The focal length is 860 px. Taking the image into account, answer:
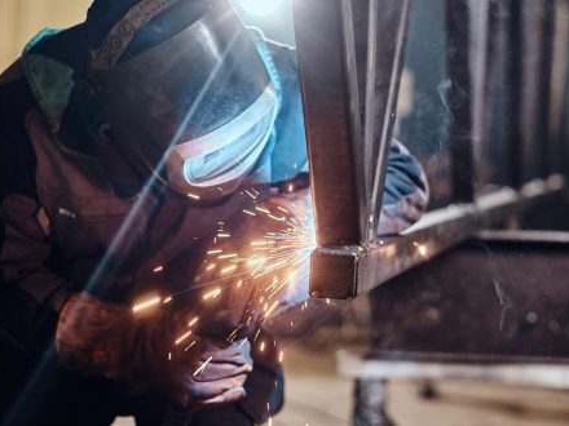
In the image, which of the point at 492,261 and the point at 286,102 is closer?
the point at 286,102

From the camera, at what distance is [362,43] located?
1.11m

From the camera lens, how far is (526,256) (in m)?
2.34

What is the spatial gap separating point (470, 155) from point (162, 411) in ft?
3.56

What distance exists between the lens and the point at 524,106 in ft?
10.3

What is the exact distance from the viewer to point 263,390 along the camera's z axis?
170 centimetres

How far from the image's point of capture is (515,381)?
237 centimetres

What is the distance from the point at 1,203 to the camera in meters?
1.57

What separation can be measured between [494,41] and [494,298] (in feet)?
2.61

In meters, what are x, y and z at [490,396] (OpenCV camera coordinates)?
(1.13, 1.01, 4.67)

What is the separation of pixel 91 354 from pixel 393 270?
1.78 feet

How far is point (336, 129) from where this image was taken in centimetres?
104

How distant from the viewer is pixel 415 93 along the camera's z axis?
6.59ft

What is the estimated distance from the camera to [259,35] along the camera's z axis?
65.1 inches

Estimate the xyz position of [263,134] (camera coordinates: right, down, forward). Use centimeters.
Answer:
(-4, -14, 151)

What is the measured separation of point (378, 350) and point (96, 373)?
3.88ft

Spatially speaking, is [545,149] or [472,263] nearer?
[472,263]

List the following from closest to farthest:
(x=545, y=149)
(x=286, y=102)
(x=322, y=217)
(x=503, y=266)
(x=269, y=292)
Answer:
(x=322, y=217) → (x=269, y=292) → (x=286, y=102) → (x=503, y=266) → (x=545, y=149)

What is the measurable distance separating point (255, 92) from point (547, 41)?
2.27 metres

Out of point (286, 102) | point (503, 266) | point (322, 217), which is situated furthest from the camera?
point (503, 266)

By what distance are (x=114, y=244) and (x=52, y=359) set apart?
9.6 inches

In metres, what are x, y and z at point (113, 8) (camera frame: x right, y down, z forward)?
(-0.29, -0.35, 1.46)

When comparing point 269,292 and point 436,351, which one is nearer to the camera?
point 269,292
